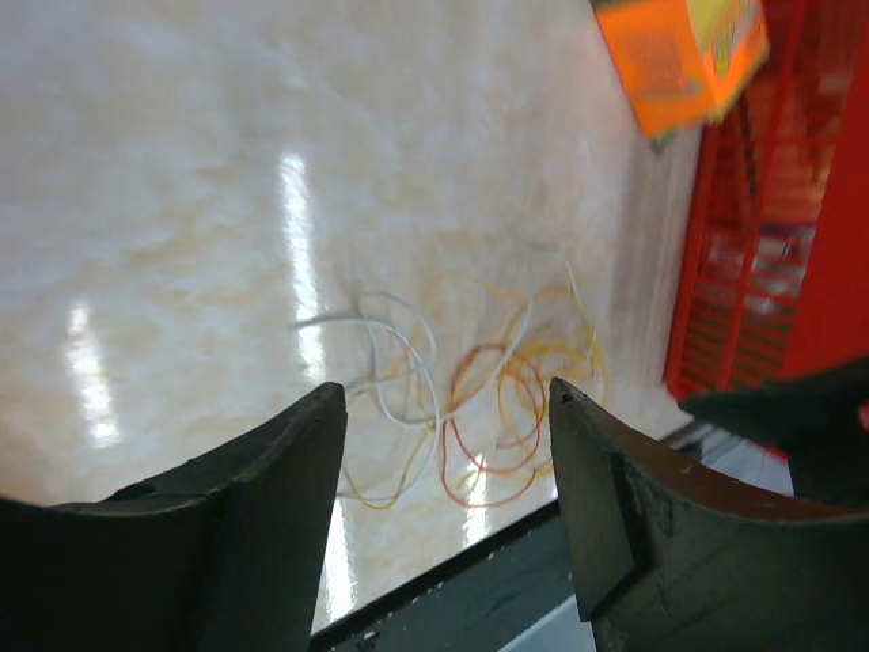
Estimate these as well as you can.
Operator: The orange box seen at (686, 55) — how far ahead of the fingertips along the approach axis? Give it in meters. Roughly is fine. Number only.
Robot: 0.27
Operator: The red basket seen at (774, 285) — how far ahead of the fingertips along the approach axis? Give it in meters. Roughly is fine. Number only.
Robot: 0.23
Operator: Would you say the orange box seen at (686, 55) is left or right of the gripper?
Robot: right
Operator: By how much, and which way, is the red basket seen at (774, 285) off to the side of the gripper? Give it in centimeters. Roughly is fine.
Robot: right by 27
